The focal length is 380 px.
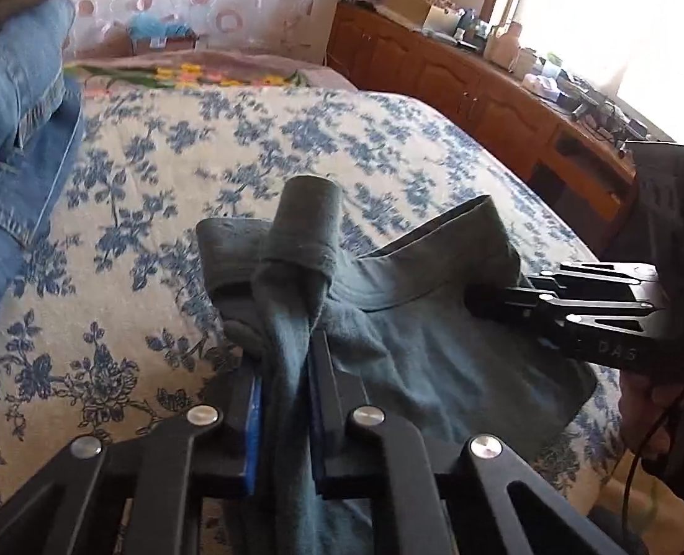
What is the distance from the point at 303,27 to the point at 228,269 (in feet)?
7.29

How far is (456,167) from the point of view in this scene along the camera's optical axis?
0.38 m

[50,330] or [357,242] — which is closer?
[50,330]

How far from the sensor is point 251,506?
10.0 centimetres

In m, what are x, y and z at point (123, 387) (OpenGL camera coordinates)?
(-0.089, -0.048, -0.136)

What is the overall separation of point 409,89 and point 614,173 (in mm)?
1015

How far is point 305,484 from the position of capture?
0.10 metres

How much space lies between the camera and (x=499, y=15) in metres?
1.54

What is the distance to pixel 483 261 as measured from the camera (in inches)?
8.15

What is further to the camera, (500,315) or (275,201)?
(275,201)

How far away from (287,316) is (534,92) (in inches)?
59.76

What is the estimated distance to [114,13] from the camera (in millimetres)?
1265

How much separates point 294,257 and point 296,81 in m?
1.28

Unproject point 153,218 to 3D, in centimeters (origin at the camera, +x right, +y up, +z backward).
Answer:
(-11.1, 3.4, -20.5)

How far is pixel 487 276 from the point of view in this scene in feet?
0.68

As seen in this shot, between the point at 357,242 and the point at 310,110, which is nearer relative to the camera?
the point at 357,242

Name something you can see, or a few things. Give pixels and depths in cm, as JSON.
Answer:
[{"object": "grey-green pants", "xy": [416, 327], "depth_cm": 18.0}, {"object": "wooden cabinet", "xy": [467, 92], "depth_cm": 139.1}, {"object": "bed", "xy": [292, 154], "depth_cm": 29.6}]

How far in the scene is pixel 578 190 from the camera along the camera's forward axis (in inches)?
44.64
